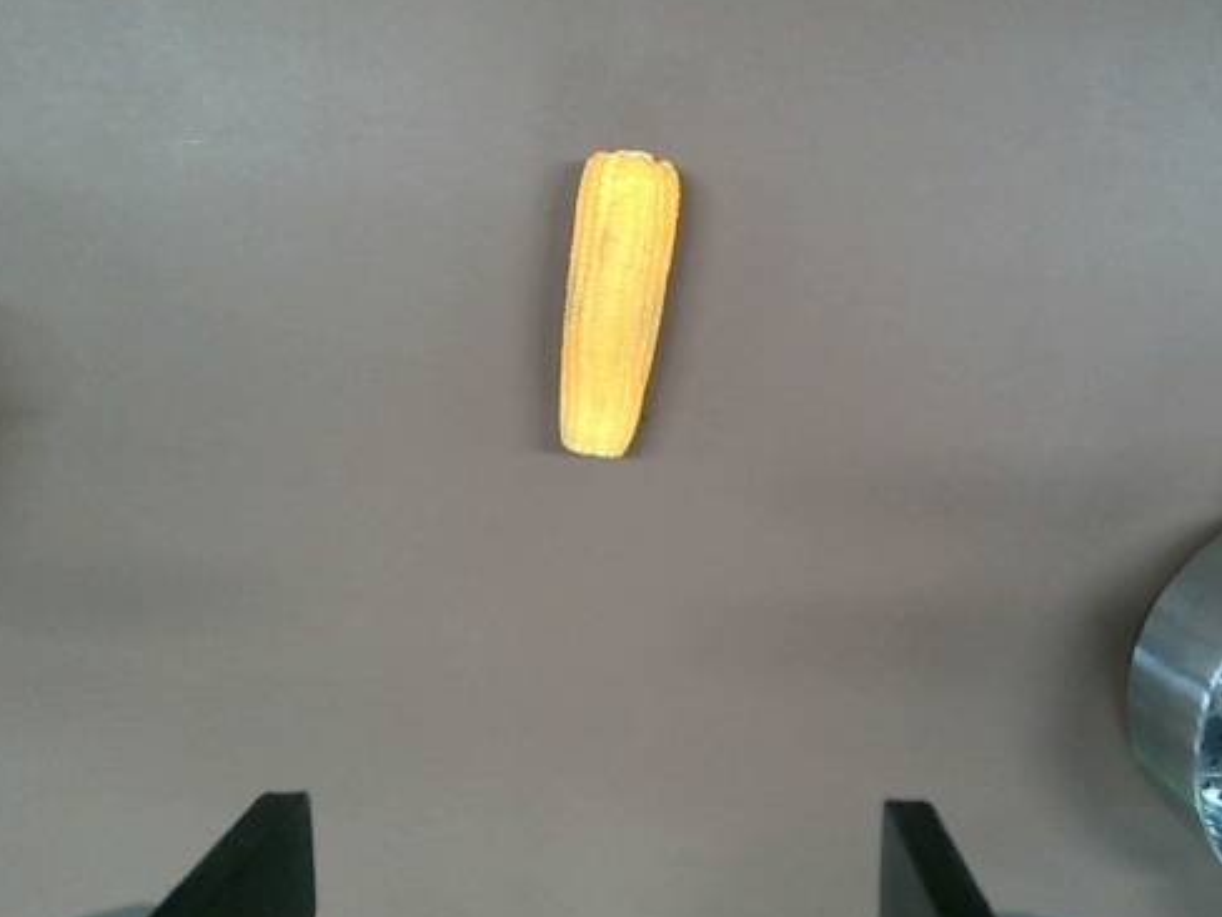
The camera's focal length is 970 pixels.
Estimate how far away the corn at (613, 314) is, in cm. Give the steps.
Physical span: about 15.1 cm
Endpoints: (596, 455), (634, 155)
Apparent span = sqrt((634 - 596)^2 + (455 - 155)^2) = 302 px
Distance from the camera = focal length * physical span / apparent span = 970 * 15.1 / 302 = 48.5 cm
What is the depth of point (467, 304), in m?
0.520
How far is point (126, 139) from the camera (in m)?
0.496
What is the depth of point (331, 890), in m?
0.599
